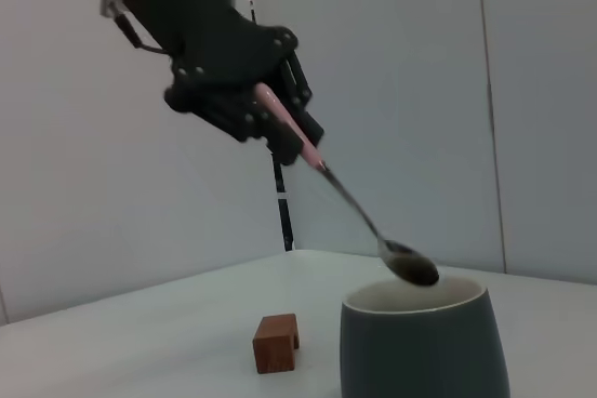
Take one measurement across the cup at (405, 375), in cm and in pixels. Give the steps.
Actual size ≈ 9.3 cm
Endpoints: (341, 379), (505, 369)
Size in the image = √((505 - 341)² + (379 - 369)²) = 164 px
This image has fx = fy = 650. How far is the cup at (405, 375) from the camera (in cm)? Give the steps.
Distance from the camera = focal length · actual size / size in the image = 650 · 9.3 / 164 = 36.9 cm
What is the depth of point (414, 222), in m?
0.843
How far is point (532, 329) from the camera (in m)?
0.562
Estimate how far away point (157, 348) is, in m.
0.659
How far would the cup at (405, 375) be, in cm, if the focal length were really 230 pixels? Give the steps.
Distance from the camera = focal length · actual size / size in the image = 230 · 9.3 / 164 = 13.0 cm
